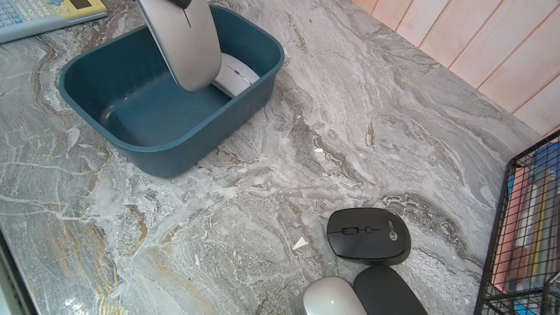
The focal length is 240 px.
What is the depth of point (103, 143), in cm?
29.7
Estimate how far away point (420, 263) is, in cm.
28.6
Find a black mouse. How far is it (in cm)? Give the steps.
Location: (368, 237)
Opposite edges: (327, 236), (409, 236)
Span in pixels = 409 − 327 = 82 px
Physical span ≈ 9.0 cm
Depth = focal length × physical span / span in pixels = 240 × 9.0 / 82 = 26.3 cm
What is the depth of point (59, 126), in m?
0.298
